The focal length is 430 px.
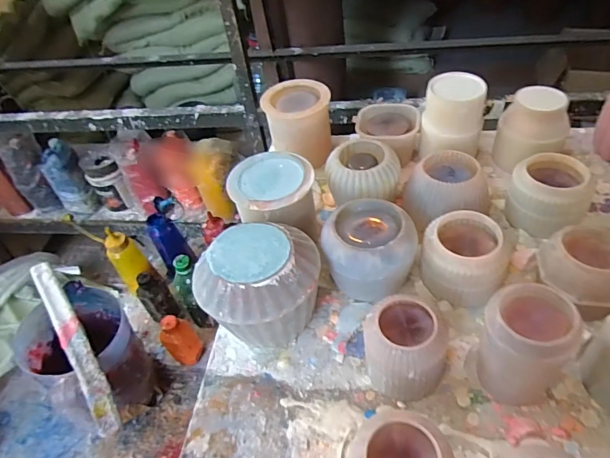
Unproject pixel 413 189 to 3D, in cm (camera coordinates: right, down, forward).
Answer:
(13.9, -5.0, 53.9)

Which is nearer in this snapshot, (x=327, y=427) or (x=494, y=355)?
(x=494, y=355)

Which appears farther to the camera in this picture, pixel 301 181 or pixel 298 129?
pixel 298 129

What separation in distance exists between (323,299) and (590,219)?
13.83 inches

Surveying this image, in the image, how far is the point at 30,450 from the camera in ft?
4.130

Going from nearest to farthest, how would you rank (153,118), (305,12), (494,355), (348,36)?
(494,355)
(153,118)
(305,12)
(348,36)

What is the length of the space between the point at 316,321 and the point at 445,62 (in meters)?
2.106

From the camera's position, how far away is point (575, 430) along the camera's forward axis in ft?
1.203

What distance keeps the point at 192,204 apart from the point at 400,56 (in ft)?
4.963

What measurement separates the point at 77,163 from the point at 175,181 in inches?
11.66

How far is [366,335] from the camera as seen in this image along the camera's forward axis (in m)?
0.387

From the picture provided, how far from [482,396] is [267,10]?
1122 millimetres

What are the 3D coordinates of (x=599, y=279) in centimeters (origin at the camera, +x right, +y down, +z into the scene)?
(28.3, 4.9, 39.8)

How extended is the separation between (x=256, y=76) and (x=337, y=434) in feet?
4.883

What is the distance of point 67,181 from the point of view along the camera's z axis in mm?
1292

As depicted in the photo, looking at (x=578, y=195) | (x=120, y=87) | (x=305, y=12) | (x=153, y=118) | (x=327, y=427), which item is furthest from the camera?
(x=120, y=87)

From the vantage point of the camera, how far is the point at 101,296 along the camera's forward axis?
2.554 feet

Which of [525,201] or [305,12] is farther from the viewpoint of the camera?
[305,12]

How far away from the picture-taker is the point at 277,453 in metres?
0.390

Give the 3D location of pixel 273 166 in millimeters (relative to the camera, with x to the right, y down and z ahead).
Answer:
(-37, -76, 517)

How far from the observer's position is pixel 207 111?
1.043 m

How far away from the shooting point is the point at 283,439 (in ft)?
1.307

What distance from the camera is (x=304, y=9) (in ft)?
4.067
